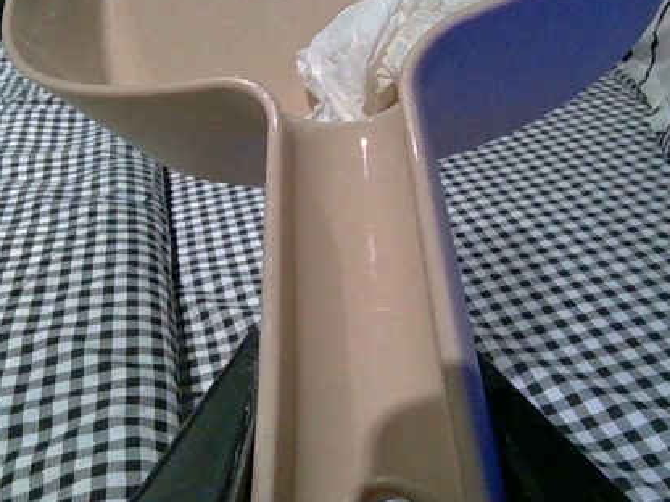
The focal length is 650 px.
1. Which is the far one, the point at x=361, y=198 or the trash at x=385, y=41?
The trash at x=385, y=41, I'd say.
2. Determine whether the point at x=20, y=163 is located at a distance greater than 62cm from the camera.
yes
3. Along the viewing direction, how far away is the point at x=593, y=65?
Around 13.9cm.
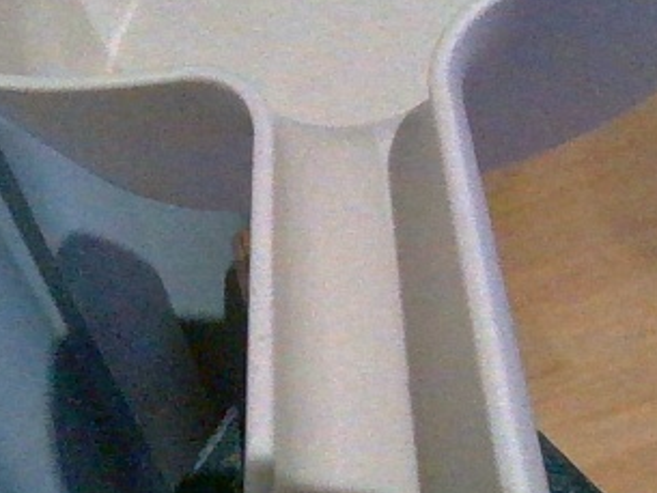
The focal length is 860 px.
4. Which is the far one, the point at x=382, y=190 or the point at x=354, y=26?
The point at x=354, y=26, I'd say.
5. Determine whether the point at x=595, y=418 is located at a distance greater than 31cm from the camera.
yes
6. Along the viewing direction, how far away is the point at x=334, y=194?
Around 11.6cm.
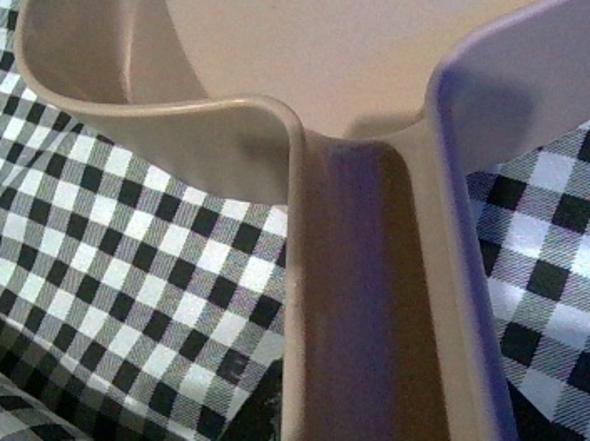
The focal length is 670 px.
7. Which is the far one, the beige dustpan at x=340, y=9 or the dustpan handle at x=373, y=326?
The beige dustpan, I'd say.
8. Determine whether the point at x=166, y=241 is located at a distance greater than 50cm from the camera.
no
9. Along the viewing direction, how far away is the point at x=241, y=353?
Around 22.0cm.
